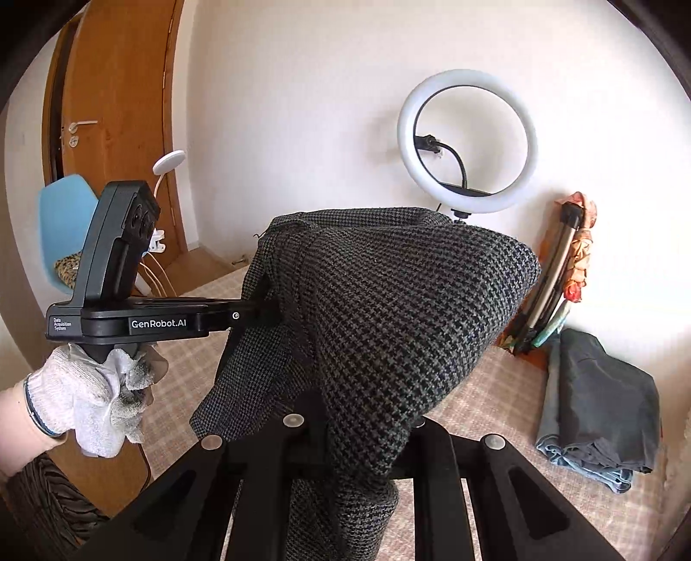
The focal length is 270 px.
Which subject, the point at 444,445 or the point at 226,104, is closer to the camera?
the point at 444,445

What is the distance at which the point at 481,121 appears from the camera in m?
0.354

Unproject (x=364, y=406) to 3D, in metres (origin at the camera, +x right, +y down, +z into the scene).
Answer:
(0.004, 0.029, 0.067)

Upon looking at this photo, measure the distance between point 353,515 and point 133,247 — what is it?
0.187 metres

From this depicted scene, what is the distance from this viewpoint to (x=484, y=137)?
1.202 feet

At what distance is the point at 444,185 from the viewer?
39.5cm

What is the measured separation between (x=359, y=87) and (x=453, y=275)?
2.012 feet

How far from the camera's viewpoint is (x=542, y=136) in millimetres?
298

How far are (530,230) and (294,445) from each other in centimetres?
49.9

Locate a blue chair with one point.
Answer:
[65,225]

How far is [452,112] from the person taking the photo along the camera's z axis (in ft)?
1.237

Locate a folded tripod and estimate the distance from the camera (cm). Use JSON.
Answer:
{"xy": [562, 276], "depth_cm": 33.8}

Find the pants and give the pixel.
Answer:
(389, 311)

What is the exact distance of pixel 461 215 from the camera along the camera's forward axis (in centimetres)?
40.5

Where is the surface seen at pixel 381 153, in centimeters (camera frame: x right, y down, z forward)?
(7.1, -31.6, 52.0)

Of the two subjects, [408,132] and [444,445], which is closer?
[444,445]

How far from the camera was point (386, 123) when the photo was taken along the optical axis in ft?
1.570

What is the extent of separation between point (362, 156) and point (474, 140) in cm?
26.0

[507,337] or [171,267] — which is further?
[171,267]

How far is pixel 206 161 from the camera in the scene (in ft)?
3.305
